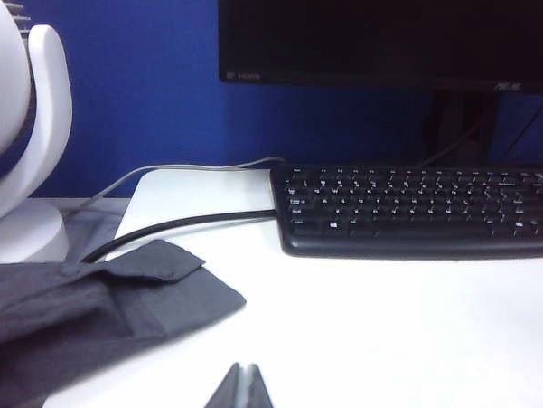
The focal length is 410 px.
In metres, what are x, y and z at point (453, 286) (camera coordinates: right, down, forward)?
(0.150, 0.068, 0.336)

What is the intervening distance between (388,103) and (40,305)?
478mm

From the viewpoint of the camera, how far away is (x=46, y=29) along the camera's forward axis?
1.161 ft

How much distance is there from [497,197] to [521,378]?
238 mm

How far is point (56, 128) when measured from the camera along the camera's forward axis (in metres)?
0.369

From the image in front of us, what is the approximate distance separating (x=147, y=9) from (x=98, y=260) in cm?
30.2

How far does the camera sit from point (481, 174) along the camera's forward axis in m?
0.485

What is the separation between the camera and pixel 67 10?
47.8 centimetres

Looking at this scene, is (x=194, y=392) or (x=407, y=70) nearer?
(x=194, y=392)

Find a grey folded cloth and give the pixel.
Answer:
[96,300]

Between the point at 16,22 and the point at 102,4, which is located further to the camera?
the point at 102,4

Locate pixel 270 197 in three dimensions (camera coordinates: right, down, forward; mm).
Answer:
(-1, -7, 482)

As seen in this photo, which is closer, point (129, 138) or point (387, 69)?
point (387, 69)

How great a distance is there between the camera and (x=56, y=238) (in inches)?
15.30

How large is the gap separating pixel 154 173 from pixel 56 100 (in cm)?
18.4

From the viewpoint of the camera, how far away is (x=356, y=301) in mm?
311

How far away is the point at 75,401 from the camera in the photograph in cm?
22.5

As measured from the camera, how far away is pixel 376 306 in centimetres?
30.8
